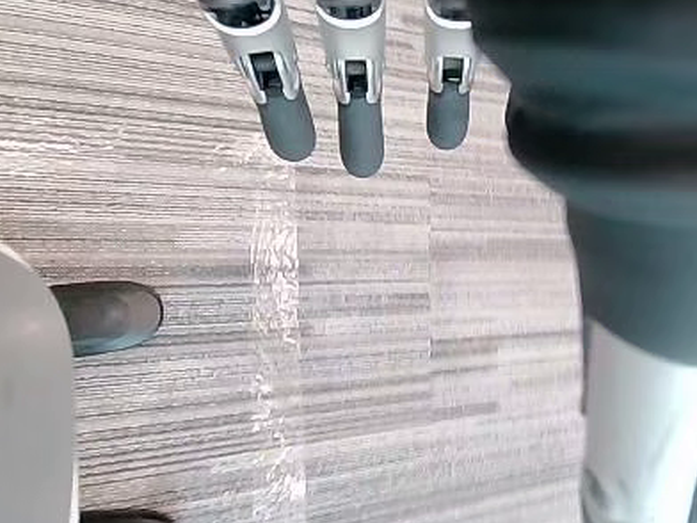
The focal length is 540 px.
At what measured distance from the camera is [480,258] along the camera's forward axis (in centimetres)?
64.5

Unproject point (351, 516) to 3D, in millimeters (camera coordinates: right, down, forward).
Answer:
(5, 275, 596)

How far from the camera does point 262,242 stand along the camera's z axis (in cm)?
56.1

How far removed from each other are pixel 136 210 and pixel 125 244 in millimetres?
33

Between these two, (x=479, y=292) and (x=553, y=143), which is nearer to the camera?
(x=553, y=143)

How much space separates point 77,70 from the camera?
0.506 m

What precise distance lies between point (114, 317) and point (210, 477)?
0.610 ft

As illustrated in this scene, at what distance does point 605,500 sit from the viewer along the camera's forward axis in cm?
6.8

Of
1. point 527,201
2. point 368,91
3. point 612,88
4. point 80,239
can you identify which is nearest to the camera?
point 612,88

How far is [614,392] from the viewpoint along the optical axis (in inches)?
2.48

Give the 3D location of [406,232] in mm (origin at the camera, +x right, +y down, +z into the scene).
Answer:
(68, -35, 612)

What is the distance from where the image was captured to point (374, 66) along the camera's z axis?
5.62 inches

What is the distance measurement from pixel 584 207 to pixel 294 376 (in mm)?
539

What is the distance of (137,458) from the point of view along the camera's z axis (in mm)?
530

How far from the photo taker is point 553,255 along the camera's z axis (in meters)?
0.682

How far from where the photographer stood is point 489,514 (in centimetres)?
65.0

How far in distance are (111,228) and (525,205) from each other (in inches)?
18.57

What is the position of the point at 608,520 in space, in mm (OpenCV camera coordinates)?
(34, 34, 69)

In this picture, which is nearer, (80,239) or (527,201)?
(80,239)

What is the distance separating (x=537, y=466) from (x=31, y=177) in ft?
2.111

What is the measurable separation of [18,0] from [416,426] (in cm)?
57.4

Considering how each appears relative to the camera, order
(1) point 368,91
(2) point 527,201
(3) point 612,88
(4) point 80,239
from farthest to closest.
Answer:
(2) point 527,201, (4) point 80,239, (1) point 368,91, (3) point 612,88

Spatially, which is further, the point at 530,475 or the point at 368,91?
the point at 530,475
